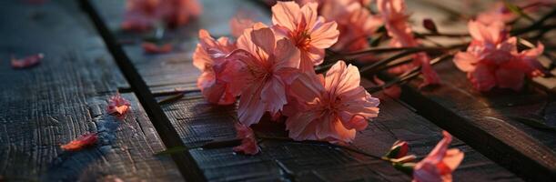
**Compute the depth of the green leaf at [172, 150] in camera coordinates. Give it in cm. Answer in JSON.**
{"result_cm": 44.1}

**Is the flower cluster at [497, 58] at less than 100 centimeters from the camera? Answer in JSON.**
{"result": true}

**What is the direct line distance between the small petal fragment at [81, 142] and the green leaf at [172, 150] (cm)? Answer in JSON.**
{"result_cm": 4.2}

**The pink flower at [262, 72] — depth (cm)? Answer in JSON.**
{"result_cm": 47.6}

